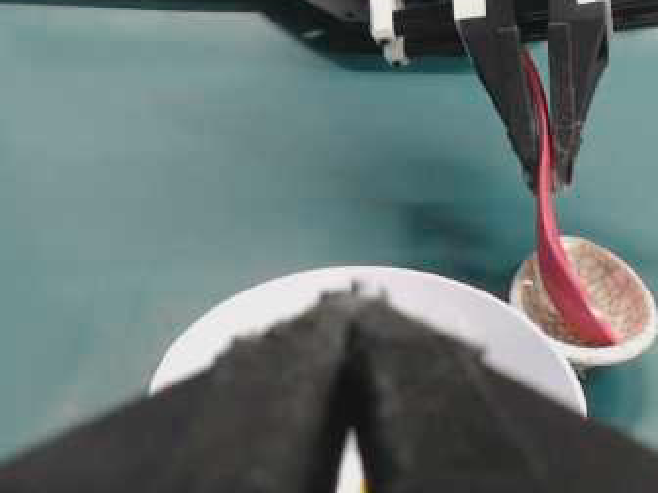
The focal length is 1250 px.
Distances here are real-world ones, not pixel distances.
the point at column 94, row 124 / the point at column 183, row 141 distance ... 2.0 inches
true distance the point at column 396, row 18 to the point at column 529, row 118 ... 3.2 inches
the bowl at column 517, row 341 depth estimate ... 18.4 inches
